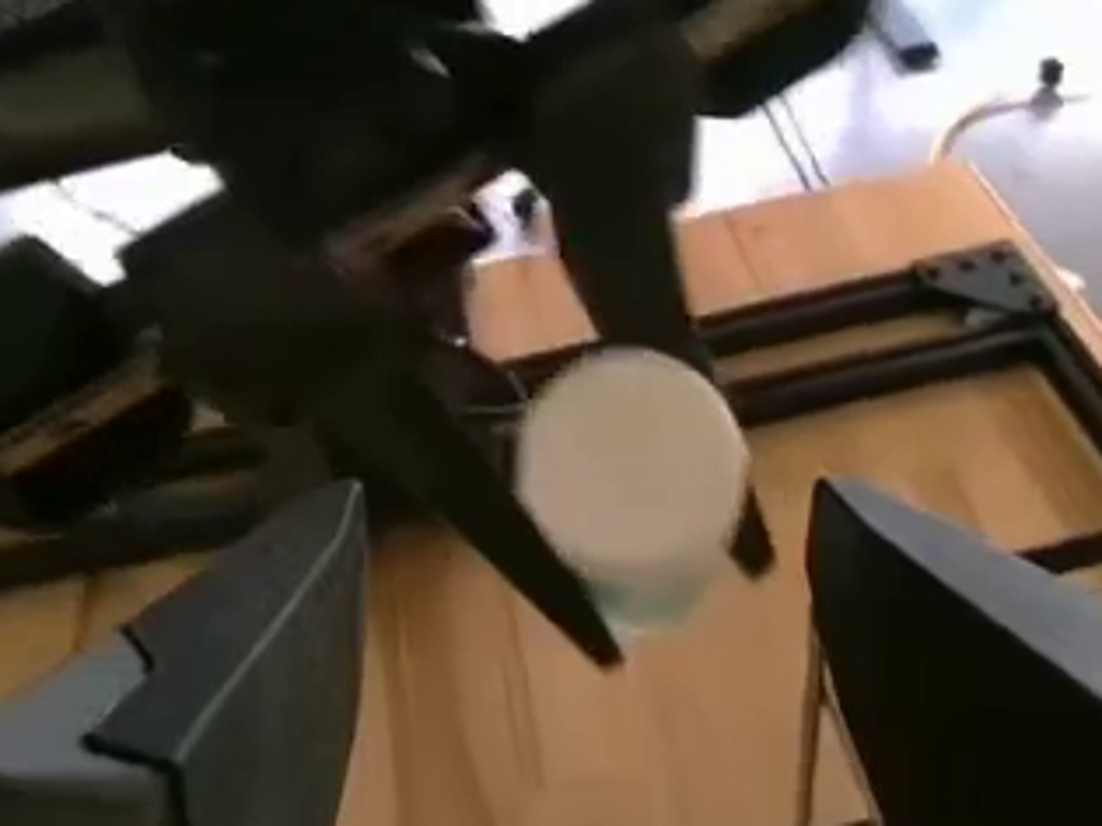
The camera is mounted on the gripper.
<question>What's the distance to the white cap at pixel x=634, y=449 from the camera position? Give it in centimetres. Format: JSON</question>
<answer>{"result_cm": 13.4}</answer>
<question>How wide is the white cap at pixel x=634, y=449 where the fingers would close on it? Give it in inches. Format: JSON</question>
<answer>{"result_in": 1.0}</answer>
